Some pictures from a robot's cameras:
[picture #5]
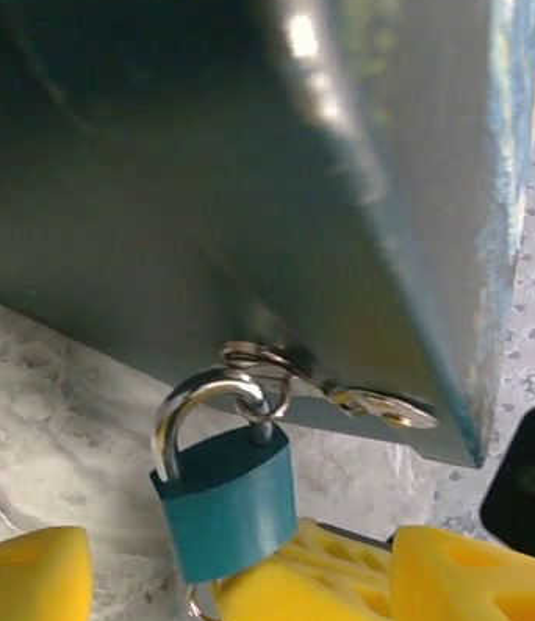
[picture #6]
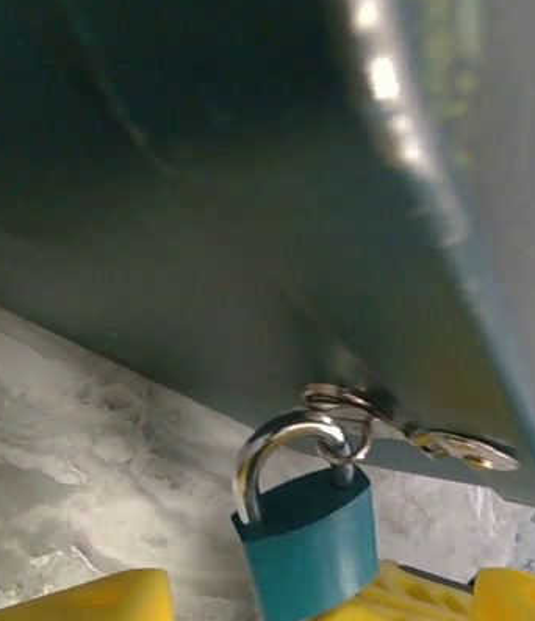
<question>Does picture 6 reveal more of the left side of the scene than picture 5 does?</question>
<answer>yes</answer>
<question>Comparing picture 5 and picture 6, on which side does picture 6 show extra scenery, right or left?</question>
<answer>left</answer>
